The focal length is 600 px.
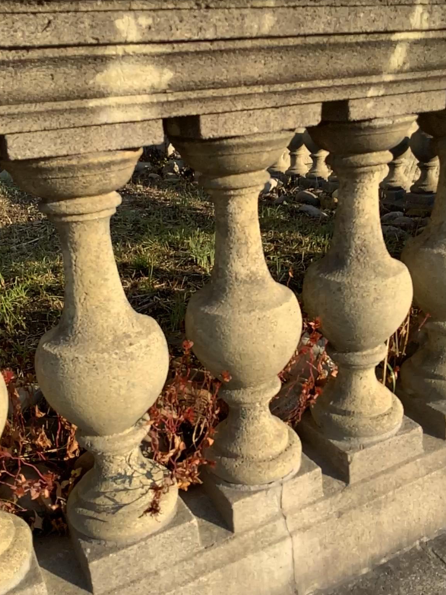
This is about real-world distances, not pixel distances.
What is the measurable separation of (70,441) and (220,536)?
323 millimetres

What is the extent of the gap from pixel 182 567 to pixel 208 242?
52.7 inches

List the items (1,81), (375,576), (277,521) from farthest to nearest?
(375,576)
(277,521)
(1,81)

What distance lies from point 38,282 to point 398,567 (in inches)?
54.3

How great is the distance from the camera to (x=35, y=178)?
0.81m

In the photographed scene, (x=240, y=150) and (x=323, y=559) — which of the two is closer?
(x=240, y=150)

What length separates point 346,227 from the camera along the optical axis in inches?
43.7

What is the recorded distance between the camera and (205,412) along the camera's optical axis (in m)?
1.15

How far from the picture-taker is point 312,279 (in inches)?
45.4

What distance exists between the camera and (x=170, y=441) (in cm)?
113

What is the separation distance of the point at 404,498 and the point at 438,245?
53 cm

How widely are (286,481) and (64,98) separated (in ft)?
2.48

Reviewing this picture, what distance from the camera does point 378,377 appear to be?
4.39ft

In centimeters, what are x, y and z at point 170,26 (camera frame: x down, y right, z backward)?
(-31, -6, -70)

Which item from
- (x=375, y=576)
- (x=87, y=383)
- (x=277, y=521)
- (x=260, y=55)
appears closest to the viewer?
(x=260, y=55)

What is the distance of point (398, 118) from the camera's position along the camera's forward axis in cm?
102

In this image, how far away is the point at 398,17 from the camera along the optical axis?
32.8 inches

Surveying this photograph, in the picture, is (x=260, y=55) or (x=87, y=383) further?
(x=87, y=383)

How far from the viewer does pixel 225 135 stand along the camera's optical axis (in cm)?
87

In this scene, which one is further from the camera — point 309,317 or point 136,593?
point 309,317

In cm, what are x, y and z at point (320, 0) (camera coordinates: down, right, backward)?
(-38, 12, -77)

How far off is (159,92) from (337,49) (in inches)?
10.6

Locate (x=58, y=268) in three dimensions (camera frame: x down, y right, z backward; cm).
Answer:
(-5, -26, -96)
